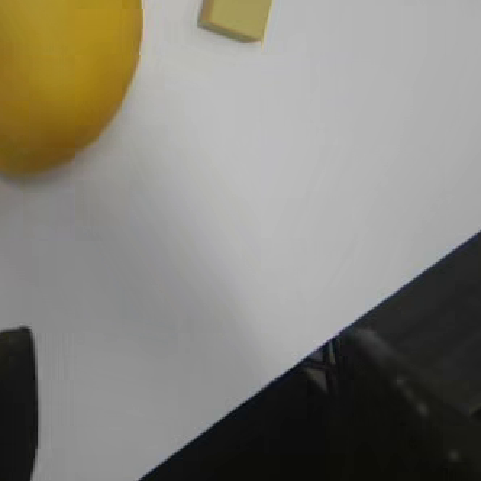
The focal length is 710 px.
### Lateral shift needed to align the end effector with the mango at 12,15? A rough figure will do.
Left 4 cm

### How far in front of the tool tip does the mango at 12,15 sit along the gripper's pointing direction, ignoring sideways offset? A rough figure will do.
Approximately 8 cm

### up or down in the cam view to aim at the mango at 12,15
Up

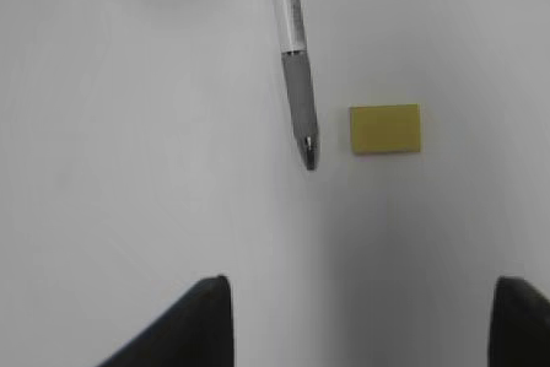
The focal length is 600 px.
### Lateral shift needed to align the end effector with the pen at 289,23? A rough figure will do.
Left 3 cm

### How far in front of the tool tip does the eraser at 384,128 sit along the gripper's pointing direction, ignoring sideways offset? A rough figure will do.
Approximately 16 cm

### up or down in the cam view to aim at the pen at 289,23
Up

